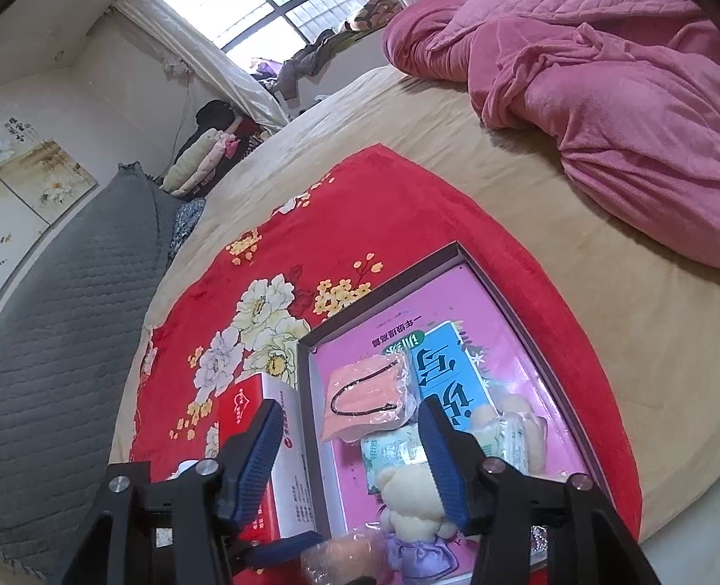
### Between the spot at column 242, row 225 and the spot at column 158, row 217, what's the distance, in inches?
39.3

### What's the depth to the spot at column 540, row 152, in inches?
15.0

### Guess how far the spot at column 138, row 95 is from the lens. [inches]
69.0

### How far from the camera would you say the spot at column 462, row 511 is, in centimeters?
6.3

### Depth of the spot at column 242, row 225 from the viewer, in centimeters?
89.7

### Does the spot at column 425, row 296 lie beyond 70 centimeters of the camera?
No

